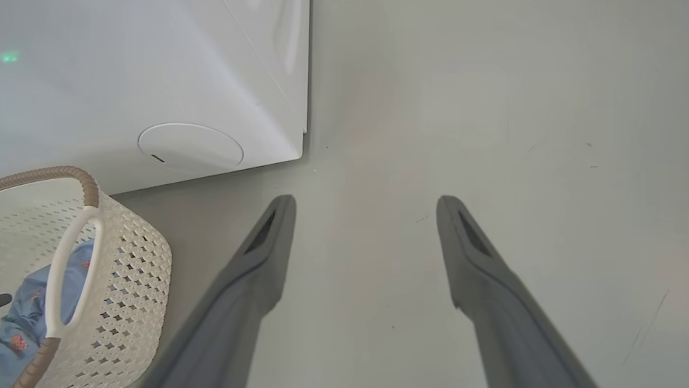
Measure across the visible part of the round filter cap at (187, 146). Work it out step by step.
True size ~ 10.8 cm
Edge pixels: (144, 130), (238, 166)
Apparent size = sqrt((238 - 144)**2 + (166 - 130)**2) = 101 px
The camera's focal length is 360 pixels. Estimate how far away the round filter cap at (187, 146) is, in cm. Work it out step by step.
Depth = focal length * true size / apparent size = 360 * 10.8 / 101 = 38.5 cm
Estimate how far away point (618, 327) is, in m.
0.271
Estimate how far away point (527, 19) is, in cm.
45.2
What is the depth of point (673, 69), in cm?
36.7
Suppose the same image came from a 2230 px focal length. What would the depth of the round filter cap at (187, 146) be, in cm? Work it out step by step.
Depth = focal length * true size / apparent size = 2230 * 10.8 / 101 = 238.5 cm
